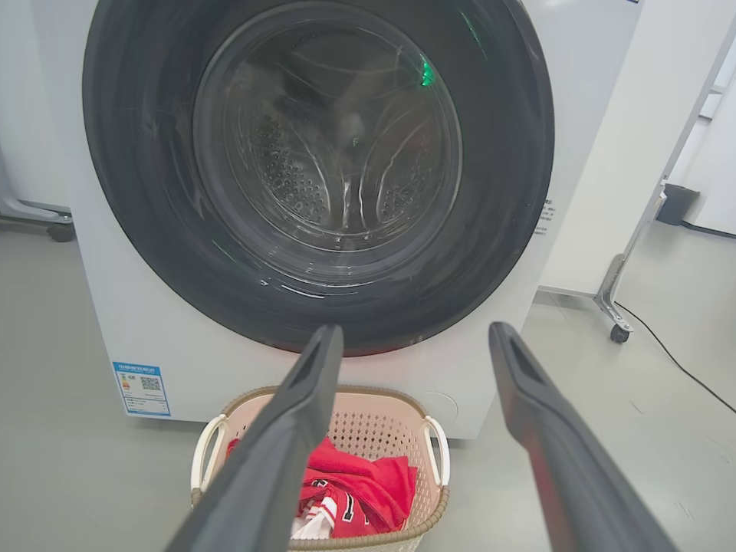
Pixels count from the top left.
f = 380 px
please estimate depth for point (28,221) 1.053 m
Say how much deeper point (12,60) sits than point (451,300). 0.452 m
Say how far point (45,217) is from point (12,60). 0.381 m
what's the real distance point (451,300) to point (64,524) 0.527 m
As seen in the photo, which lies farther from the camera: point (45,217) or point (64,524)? Point (45,217)
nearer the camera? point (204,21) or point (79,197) Point (204,21)
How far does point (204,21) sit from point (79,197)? 0.238 m
